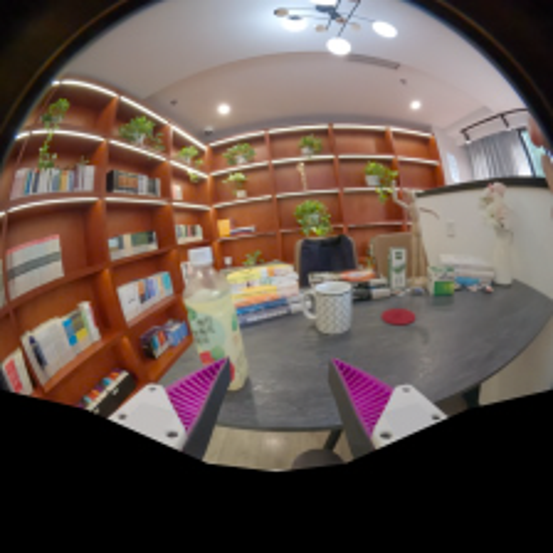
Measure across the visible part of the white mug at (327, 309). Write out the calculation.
Actual span ≈ 11.0 cm
Edges: (327, 282), (327, 332)
Apparent span = 332 - 282 = 50 px
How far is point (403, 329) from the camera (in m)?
0.385
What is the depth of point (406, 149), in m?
2.180
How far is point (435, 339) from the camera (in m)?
0.316
